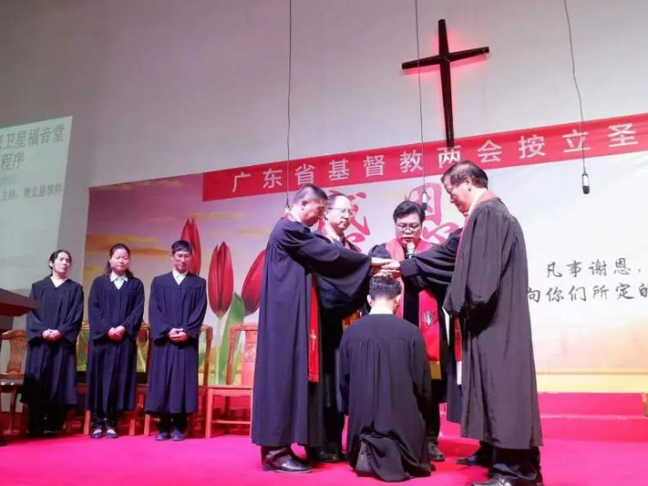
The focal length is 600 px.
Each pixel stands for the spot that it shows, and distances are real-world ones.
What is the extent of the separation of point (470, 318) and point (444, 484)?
719mm

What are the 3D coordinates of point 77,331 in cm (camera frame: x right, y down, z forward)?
(-207, 74, 507)

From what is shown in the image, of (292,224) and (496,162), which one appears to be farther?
(496,162)

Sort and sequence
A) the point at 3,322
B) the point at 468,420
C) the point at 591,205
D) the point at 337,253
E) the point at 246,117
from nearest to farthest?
1. the point at 468,420
2. the point at 337,253
3. the point at 3,322
4. the point at 591,205
5. the point at 246,117

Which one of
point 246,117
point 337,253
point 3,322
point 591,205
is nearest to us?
point 337,253

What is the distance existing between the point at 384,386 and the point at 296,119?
161 inches

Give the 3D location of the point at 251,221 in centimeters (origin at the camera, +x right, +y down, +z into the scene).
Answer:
(-75, -23, 622)

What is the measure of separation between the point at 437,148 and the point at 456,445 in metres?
2.74

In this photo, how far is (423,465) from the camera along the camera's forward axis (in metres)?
2.75

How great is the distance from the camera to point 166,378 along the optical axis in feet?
14.7

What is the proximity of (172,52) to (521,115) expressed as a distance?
4101mm

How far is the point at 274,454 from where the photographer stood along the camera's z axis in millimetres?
2929

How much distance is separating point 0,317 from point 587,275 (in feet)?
14.6

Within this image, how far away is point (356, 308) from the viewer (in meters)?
3.30

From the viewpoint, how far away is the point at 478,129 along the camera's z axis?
18.1ft

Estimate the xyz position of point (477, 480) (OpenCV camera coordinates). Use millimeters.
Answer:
(689, 1071, 2698)

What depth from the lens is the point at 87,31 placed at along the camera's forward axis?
25.1ft

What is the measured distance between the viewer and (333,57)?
6.31m

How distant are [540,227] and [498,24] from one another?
202 cm

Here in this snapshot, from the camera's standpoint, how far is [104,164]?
7.17 m

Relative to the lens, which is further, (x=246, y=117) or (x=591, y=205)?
(x=246, y=117)

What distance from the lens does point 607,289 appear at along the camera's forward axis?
4838 mm

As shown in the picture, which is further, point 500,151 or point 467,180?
point 500,151
